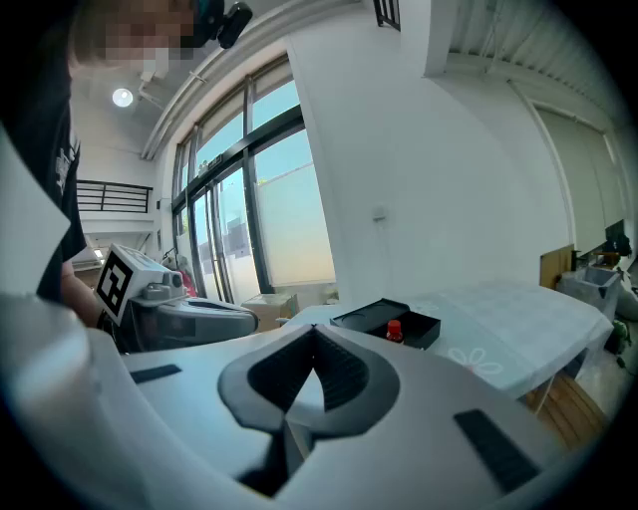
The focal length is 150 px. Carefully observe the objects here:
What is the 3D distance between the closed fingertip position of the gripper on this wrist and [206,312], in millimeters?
102

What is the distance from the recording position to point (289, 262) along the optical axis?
156.8 centimetres

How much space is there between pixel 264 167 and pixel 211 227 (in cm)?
115.6

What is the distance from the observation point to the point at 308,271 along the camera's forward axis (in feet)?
4.93

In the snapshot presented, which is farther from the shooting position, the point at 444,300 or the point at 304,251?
the point at 304,251

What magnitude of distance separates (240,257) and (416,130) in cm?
215.0

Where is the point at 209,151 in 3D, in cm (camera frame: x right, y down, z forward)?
(-186.4, -175.3, 196.1)

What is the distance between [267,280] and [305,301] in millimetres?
497

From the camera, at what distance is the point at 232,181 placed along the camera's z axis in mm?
1765

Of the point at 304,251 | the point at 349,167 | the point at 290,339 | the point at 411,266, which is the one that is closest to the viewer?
the point at 290,339

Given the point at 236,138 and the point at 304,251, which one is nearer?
the point at 304,251

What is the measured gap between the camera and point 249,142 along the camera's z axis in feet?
4.93

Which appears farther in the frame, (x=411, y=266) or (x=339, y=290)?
(x=339, y=290)

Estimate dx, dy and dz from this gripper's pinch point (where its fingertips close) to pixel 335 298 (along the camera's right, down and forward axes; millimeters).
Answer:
(193, 435, 1491)

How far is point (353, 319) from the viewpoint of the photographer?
473 millimetres

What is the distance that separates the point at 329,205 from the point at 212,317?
1002 millimetres

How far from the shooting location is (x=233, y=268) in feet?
6.08

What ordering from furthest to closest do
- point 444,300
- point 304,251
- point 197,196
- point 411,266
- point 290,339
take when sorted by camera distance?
point 197,196 > point 304,251 > point 411,266 > point 444,300 > point 290,339

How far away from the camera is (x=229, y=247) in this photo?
1.84 meters

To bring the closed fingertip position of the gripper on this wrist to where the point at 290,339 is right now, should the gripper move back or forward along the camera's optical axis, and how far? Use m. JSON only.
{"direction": "back", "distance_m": 0.023}

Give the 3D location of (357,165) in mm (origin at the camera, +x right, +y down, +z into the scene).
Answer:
(271, -611, 943)

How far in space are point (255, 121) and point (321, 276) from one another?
88.96 inches

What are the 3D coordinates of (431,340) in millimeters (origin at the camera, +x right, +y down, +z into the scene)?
(309, 238, 322)

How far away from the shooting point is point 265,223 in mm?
1631

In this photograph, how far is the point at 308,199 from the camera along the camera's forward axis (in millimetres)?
1419

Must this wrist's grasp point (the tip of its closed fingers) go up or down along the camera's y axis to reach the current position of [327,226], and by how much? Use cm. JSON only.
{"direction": "up", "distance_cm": 24.2}

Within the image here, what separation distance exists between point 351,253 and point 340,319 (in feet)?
1.93
